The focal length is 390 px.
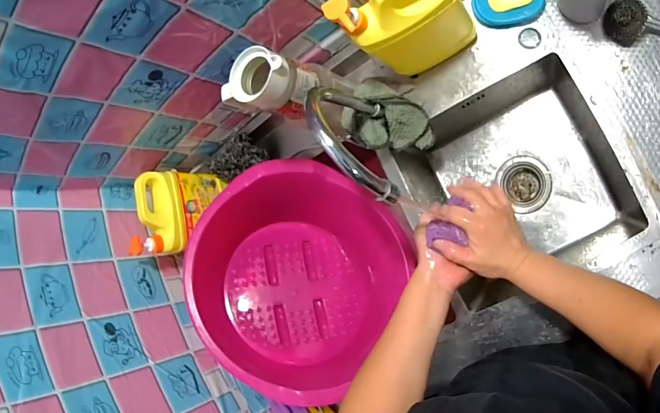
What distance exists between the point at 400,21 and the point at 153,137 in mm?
463

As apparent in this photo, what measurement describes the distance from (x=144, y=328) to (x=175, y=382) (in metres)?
0.109

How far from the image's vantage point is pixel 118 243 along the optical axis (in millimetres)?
680

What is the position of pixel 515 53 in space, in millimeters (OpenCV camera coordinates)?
(277, -238, 525)

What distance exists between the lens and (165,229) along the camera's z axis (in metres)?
0.681

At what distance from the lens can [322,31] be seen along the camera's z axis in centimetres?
57.6

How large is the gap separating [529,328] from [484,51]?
450 millimetres

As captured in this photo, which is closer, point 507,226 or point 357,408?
point 357,408

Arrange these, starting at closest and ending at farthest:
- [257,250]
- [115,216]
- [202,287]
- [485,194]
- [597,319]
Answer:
[597,319]
[485,194]
[202,287]
[115,216]
[257,250]

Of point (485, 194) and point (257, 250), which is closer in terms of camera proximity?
point (485, 194)

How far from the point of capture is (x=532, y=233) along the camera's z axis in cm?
68.1

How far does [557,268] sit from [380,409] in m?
0.269

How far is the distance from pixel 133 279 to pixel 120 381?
0.640 feet

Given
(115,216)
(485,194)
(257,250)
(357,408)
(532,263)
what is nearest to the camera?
(357,408)

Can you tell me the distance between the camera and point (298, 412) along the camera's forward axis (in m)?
0.756

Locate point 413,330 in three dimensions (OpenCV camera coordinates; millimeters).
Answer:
(94, 151, 452)

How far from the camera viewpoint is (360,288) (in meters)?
0.820

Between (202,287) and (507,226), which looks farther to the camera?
(202,287)

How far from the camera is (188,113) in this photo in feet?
1.995

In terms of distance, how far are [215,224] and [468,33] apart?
517 mm

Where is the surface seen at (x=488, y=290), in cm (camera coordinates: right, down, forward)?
(28.6, 16.0, 67.6)

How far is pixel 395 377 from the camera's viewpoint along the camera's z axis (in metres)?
0.414

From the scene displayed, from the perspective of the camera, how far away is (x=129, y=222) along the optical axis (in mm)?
735
